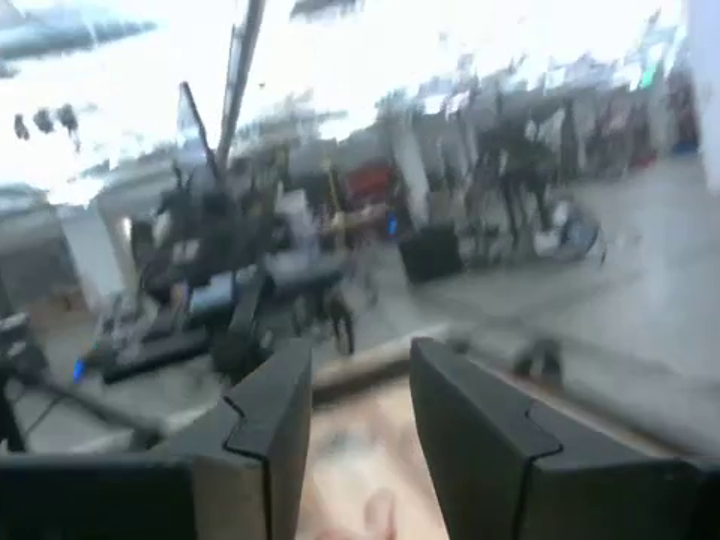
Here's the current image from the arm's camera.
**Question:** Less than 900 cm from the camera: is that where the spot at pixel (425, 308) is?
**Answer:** Yes.

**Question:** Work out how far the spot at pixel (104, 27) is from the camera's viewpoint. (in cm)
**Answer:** 364.0 cm.

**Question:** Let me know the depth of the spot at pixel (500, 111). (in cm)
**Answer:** 503.1 cm.

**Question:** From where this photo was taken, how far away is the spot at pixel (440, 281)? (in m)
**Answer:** 5.105 m.

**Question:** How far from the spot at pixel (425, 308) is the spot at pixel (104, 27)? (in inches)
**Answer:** 137.7 in.

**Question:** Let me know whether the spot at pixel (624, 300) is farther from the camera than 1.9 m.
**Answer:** Yes.

